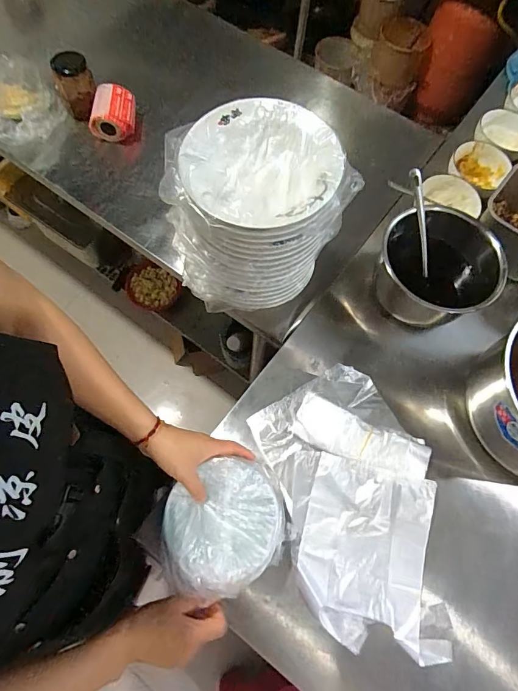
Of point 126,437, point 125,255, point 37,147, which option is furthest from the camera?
point 125,255

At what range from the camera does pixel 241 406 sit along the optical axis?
657 mm

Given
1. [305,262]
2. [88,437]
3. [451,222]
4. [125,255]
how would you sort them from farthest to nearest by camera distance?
[125,255]
[451,222]
[305,262]
[88,437]

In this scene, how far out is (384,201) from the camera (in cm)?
81.3

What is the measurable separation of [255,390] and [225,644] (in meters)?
0.952

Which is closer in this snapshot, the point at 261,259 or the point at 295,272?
the point at 261,259

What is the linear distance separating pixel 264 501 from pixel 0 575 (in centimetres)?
31.5

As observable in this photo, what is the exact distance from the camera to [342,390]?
625mm

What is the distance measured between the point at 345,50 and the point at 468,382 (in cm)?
192.2

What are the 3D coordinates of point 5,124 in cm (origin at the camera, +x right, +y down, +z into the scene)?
(-52.0, -45.4, 82.7)

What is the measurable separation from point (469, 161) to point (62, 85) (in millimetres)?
852

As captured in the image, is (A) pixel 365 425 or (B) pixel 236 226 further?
(A) pixel 365 425

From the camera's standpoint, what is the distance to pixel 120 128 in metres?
0.817

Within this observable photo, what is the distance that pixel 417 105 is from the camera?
1947 millimetres

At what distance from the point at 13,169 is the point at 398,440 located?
142.4cm

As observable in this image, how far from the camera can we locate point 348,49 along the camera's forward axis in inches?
75.32

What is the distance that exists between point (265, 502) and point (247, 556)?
65mm

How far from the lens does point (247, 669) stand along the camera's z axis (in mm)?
1137

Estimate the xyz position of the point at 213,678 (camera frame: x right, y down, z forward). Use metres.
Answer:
(-0.132, 0.967, 1.170)

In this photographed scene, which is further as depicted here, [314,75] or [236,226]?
[314,75]

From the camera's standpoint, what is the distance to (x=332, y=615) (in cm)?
53.9

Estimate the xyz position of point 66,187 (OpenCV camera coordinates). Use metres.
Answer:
(-0.379, -0.311, 0.792)

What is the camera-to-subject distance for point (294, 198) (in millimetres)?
490
